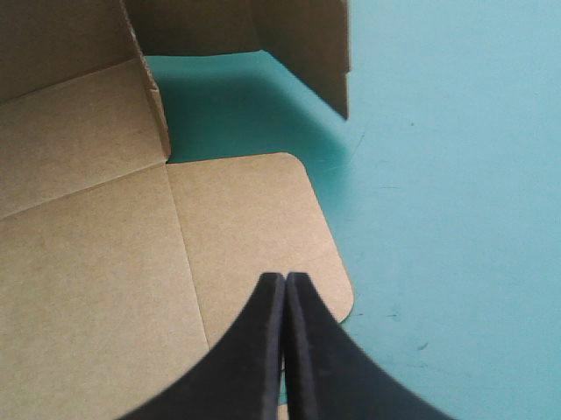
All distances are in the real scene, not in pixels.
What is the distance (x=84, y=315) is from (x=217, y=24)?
0.234 metres

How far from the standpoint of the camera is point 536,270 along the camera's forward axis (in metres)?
0.270

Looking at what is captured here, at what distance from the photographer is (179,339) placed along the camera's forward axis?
0.905 ft

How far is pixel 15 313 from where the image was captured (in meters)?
0.295

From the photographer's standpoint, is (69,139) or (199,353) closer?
(199,353)

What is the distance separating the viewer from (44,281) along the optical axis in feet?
0.993

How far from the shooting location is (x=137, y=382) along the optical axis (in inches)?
10.56

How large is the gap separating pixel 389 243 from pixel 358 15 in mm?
204

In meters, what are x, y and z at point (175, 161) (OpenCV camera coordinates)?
(-0.080, -0.022, 0.335)

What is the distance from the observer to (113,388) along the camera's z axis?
26.8cm

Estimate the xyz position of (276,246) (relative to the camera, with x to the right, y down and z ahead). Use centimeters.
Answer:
(-0.2, 3.9, 29.5)

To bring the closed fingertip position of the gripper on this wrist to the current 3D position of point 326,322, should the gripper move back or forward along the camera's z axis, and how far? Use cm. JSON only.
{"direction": "back", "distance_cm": 3.1}

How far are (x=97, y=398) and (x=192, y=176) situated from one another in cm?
15.7

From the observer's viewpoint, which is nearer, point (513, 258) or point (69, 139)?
point (513, 258)

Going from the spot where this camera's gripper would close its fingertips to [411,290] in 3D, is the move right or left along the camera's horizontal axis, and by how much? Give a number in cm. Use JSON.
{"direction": "right", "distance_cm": 8.2}

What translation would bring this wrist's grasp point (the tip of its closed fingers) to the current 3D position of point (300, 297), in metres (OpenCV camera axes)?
(0.003, -0.007, -0.020)

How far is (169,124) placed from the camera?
35.1 centimetres

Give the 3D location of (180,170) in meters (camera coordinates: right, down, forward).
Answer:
(-0.075, -0.015, 0.329)

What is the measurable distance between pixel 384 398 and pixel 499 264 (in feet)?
0.798

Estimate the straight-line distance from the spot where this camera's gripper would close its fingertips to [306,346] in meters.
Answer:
0.041

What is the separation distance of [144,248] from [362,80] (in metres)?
0.210

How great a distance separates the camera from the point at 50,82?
0.366 metres

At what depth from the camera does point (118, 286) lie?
295mm

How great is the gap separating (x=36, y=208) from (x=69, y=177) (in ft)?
0.107
